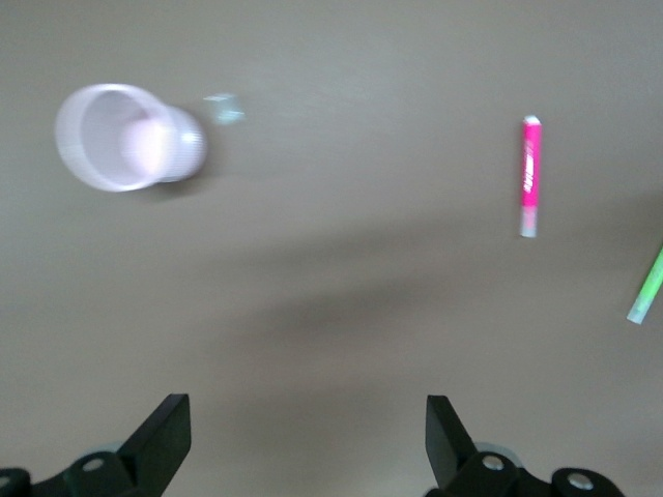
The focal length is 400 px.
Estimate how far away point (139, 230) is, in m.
0.46
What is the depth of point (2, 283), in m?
0.47
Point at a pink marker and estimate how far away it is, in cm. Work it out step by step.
Position in the image: (530, 124)
Opposite edges: (529, 237), (532, 116)
Apparent size = √((532 - 529)² + (237 - 116)²) = 121 px
Physical size ≈ 13.5 cm
Depth = focal length × physical size / apparent size = 400 × 13.5 / 121 = 44.6 cm
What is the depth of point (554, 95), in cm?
43.2
